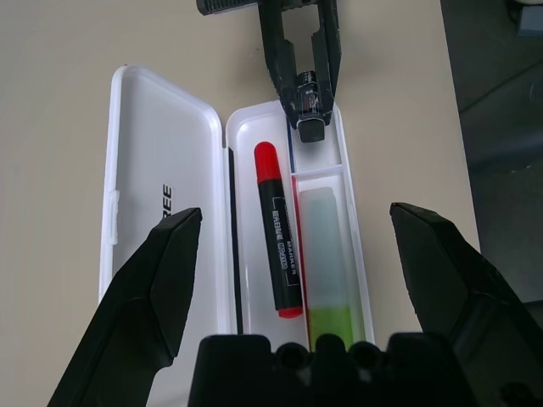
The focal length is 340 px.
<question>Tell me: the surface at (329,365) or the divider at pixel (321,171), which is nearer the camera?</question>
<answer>the surface at (329,365)</answer>
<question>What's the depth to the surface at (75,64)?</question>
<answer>roughly 34.4 cm</answer>
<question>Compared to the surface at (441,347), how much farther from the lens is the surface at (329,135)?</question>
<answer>roughly 18.4 cm</answer>
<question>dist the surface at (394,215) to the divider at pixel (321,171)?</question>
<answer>roughly 12.3 cm</answer>
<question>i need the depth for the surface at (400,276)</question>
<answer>roughly 20.9 cm</answer>
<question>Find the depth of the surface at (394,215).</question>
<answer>roughly 11.6 cm</answer>
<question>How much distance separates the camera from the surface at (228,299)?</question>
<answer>roughly 22.2 cm</answer>
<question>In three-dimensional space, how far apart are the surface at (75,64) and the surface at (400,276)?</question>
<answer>roughly 36.7 cm</answer>
